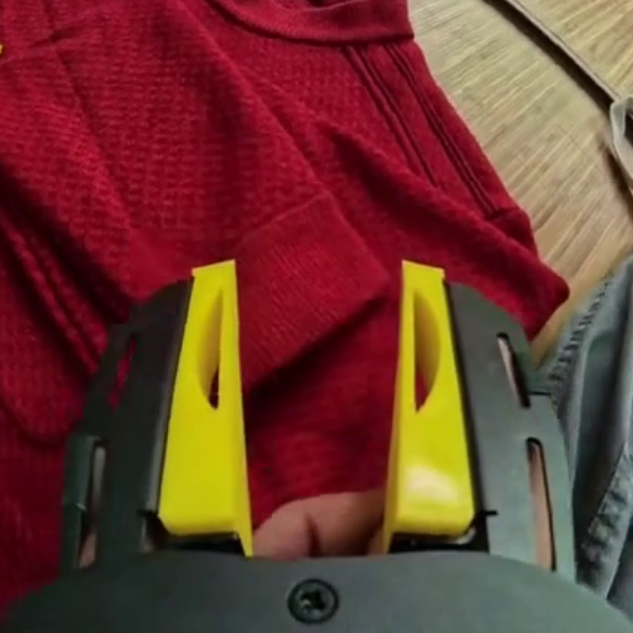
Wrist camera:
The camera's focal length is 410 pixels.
Input: Estimate the camera's range to the point at <352, 401>. I need it in cm. No need to be exact. Leave out the unit.
Output: 21
Input: Need depth of the point at <372, 150> from the camera. I need it in cm. No need to be exact. Leave out the unit.
Output: 24
Input: Please tell me the depth of the point at <357, 211> as seen from the camera. I need it in cm. No need to be exact. Leave out the unit.
Output: 23
Input: Say the depth of the point at <568, 358>. I need it in cm. No need to be exact. Leave out the unit.
Output: 22
Input: How far into the scene is the point at <286, 45>, counting from the camera (cm)? No need to be exact. Leave out the unit.
Output: 26
Input: Find the distance between the point at <630, 412> and the camera. I need it in cm. No need to be exact. Leave out the unit.
Output: 17
Input: How far into the scene is the point at <305, 290>, counting from the camera (cm)? No need to be exact. Leave out the unit.
Output: 21
Input: What is the direct line distance between the point at <568, 358> and the point at <352, 401> (cm)? No need to be exact. Leave out the unit.
Output: 13
